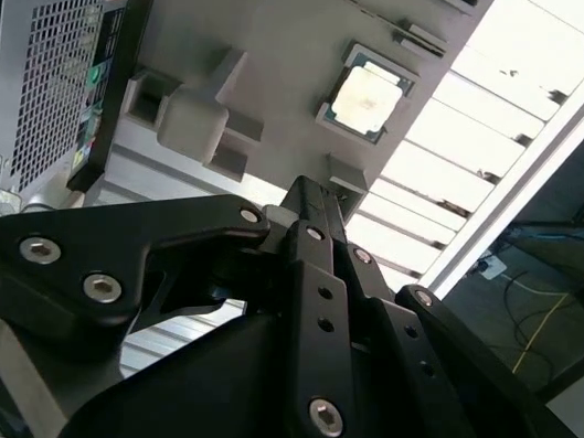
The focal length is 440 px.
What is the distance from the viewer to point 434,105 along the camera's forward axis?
352 millimetres

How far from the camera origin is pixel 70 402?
62mm

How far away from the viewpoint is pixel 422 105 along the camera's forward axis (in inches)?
13.66

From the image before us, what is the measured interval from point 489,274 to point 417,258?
113.9cm

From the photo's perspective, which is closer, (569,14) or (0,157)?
(0,157)

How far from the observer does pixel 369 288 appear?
0.111 m

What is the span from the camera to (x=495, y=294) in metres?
1.504

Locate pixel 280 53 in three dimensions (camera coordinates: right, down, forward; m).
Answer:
(-0.008, -0.124, 0.328)

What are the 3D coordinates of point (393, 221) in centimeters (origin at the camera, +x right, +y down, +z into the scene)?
(9.5, 0.2, 41.0)

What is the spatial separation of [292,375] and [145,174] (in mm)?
353

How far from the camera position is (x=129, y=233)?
8.5cm

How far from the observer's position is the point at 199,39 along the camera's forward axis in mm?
323

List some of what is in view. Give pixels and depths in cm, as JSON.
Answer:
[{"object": "cpu", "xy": [370, 99], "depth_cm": 33.0}]

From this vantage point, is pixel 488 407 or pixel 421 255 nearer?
pixel 488 407

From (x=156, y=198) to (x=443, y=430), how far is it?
368mm

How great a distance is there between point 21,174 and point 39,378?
224mm

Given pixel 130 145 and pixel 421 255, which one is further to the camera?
pixel 421 255

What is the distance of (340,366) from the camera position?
74 millimetres
